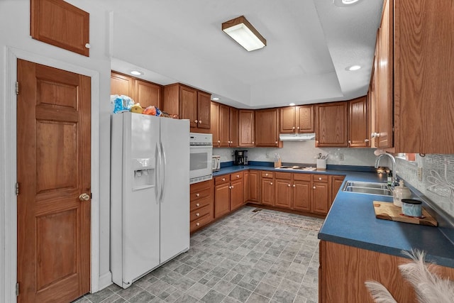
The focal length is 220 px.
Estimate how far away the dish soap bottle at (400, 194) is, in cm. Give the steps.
Edge pixels: (401, 179), (401, 207)
Physical span ≈ 21.3 cm
Apparent span = 207 - 179 = 28 px
Distance = focal length * physical span / apparent span = 220 * 21.3 / 28 = 167.4 cm
